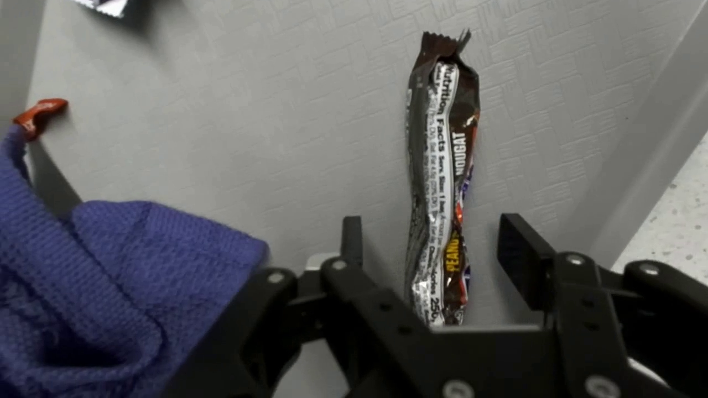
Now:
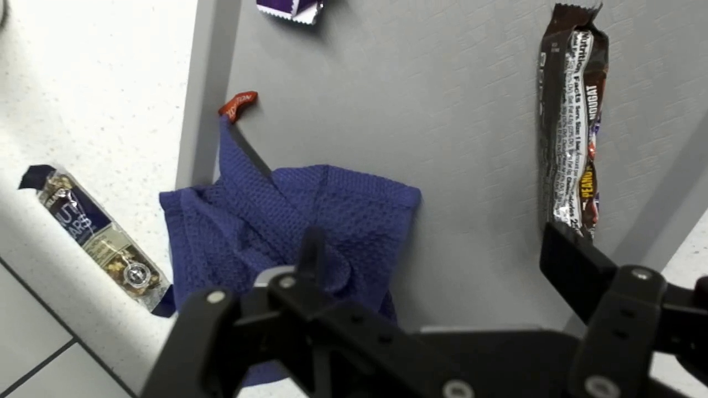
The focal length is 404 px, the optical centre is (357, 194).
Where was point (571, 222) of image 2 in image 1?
[431, 302]
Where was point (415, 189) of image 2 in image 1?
[259, 242]
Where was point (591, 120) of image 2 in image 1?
[457, 176]
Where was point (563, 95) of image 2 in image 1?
[425, 141]
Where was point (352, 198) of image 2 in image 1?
[175, 248]
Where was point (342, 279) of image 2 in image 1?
[150, 355]
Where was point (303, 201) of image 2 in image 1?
[106, 248]
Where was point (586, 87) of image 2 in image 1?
[452, 134]
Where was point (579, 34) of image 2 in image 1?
[444, 67]
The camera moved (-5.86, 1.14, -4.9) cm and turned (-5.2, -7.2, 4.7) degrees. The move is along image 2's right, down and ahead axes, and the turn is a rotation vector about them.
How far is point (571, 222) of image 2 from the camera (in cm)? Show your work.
Same point in image 1: (431, 302)
Lens distortion: small
Without the rotation = (431, 302) rotated by (5.2, 7.2, -4.7) degrees = (490, 258)
Parallax in x = 490 - 571 = -81 px
Pixels from centre = 490 - 357 = 133 px
Depth = (focal length × move right - pixels from centre × move ahead) / parallax = (404 × (-5.86) - 133 × (-4.9)) / (-81) = (-2367.44 - (-651.7)) / (-81) = -1715.74 / (-81) = 21.2 cm
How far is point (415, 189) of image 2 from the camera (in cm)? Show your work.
Same point in image 1: (259, 242)
Lens distortion: small
Without the rotation = (259, 242) rotated by (5.2, 7.2, -4.7) degrees = (315, 210)
Parallax in x = 315 - 415 = -100 px
Pixels from centre = 315 - 357 = -42 px
Depth = (focal length × move right - pixels from centre × move ahead) / parallax = (404 × (-5.86) - (-42) × (-4.9)) / (-100) = (-2367.44 - 205.8) / (-100) = -2573.24 / (-100) = 25.7 cm
